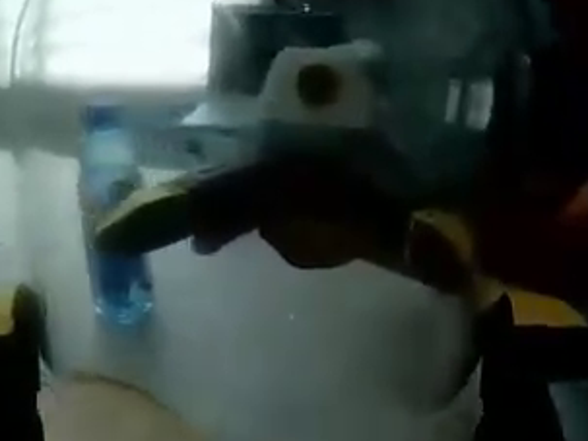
The spot at (177, 434) sits 24.5 cm from the camera.
The spot at (39, 45) sits 126.8 cm from the camera.
Judging by eye, the spot at (212, 259) is 52.7 cm from the camera.
Measured from the camera, the farther of the spot at (70, 98) and the spot at (150, 237) is the spot at (70, 98).
From where the picture was taken, the spot at (169, 255) is about 52.6 cm away.
Along the camera's viewing axis, the spot at (220, 426) is 27.2 cm out.
The 3D distance between the spot at (220, 426) and the spot at (212, 259) comes to 28.0 cm.
